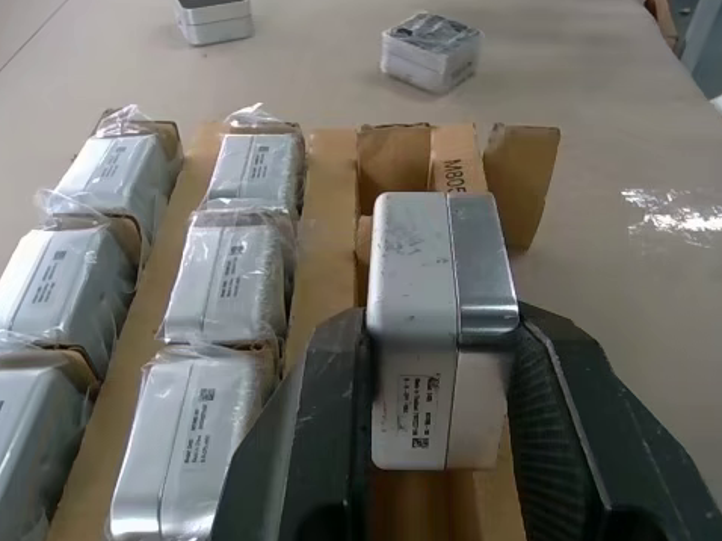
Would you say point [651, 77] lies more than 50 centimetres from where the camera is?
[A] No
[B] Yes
[A] No

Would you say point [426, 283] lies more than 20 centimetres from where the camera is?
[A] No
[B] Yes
[A] No

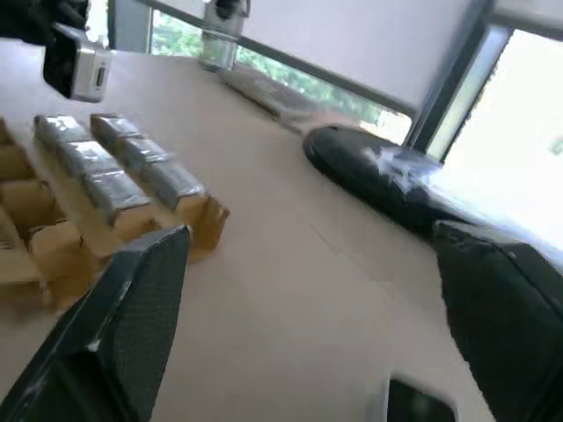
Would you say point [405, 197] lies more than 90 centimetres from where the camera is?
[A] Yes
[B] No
[B] No

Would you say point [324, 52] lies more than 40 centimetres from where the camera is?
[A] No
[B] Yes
[B] Yes

